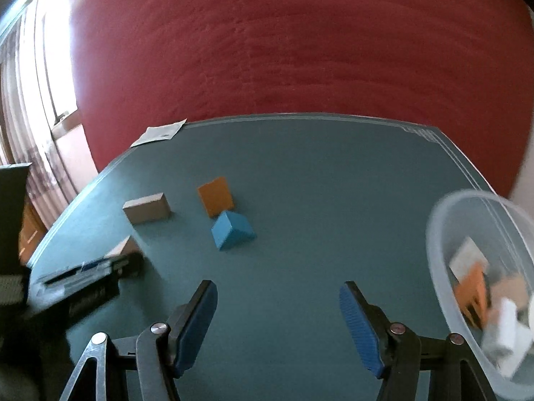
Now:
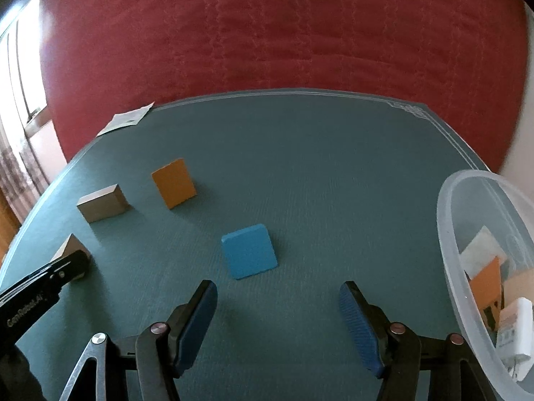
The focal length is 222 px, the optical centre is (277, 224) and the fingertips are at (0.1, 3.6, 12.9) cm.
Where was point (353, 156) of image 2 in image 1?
[365, 178]
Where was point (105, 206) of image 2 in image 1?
[151, 212]
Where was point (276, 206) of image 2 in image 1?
[296, 219]
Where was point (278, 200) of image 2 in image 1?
[298, 214]
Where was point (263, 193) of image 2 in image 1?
[288, 208]
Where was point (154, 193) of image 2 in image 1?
[197, 203]
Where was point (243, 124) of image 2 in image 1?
[271, 147]
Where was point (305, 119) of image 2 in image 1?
[325, 144]
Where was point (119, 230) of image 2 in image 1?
[164, 233]
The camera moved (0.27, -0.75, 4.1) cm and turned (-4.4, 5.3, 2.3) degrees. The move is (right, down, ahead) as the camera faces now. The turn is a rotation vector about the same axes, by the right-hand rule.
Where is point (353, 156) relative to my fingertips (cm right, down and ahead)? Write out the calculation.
Match in image 1: (365, 178)
Lens distortion: too large to triangulate
Depth by eye ≈ 22.0 cm
Right of the camera ≈ 8.2 cm
Down from the camera ≈ -7.3 cm
Offset = (right, down, depth) - fingertips = (8.2, -7.3, 22.0) - (0.1, 3.6, 12.9) = (8.1, -10.9, 9.1) cm
Would closing now pinch that exact spot? no
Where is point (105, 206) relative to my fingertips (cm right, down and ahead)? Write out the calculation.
Match in image 1: (151, 212)
Lens distortion: too large to triangulate
Depth by eye ≈ 17.2 cm
Right of the camera ≈ -17.2 cm
Down from the camera ≈ -1.8 cm
Offset = (right, down, depth) - fingertips = (-17.2, -1.8, 17.2) - (0.1, 3.6, 12.9) = (-17.3, -5.4, 4.3) cm
Would closing now pinch that exact spot? no
